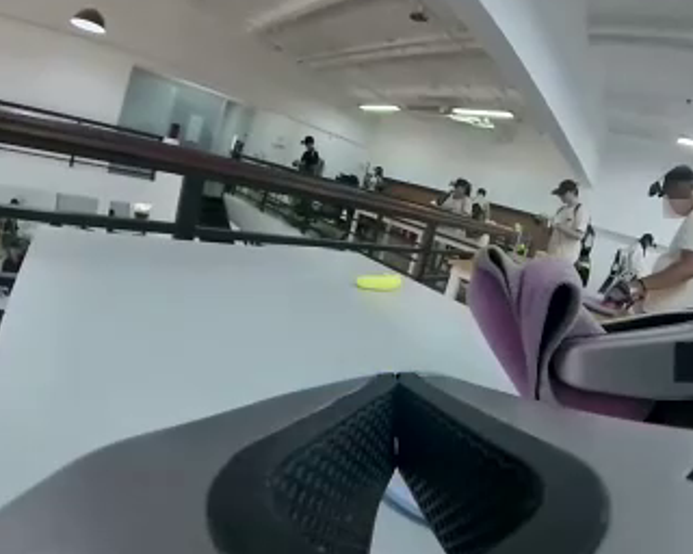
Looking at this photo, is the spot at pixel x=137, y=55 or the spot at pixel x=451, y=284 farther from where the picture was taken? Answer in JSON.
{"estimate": "spot at pixel x=137, y=55"}

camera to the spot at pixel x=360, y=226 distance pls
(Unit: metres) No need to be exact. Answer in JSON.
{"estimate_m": 4.6}

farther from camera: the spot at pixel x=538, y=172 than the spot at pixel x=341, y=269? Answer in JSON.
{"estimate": true}

